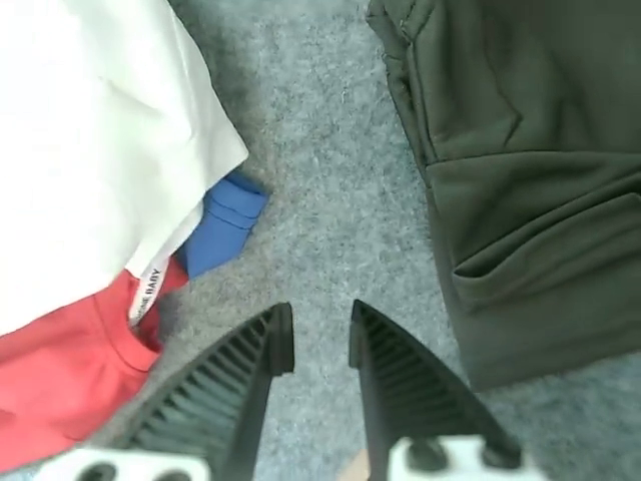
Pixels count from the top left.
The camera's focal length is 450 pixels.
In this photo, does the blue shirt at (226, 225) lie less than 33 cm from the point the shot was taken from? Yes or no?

yes

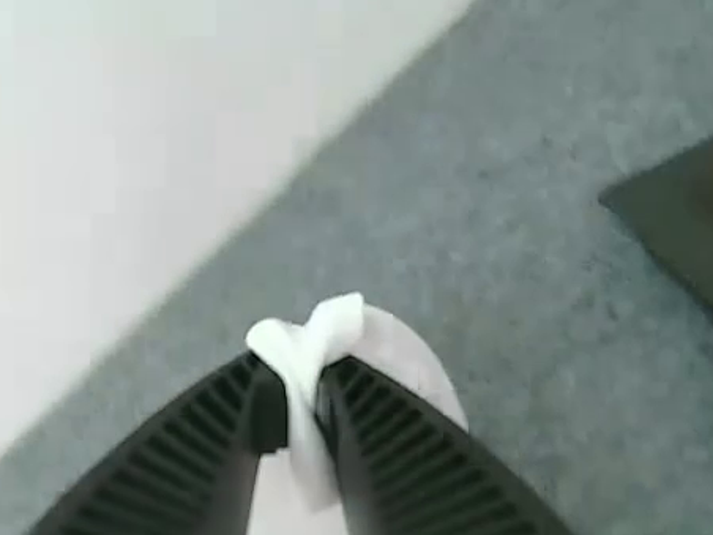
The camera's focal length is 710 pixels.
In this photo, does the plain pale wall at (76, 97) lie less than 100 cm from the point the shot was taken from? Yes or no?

yes

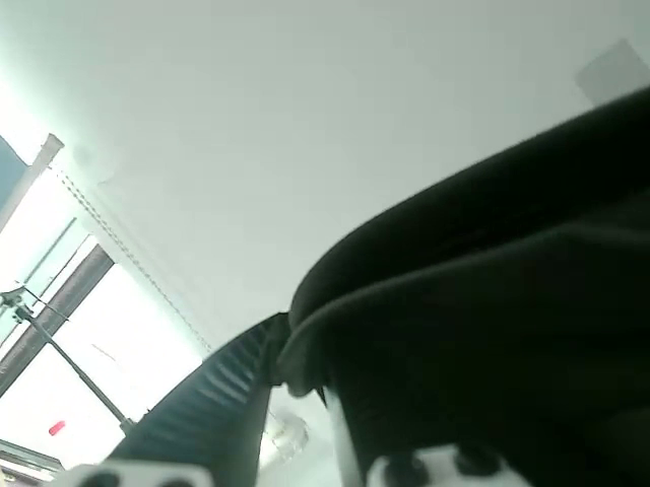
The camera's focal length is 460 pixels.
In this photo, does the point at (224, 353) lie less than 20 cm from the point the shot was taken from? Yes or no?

yes

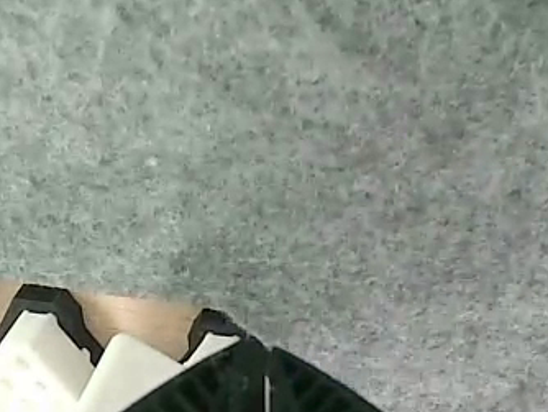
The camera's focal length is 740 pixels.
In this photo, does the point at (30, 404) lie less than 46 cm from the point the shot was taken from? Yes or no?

yes

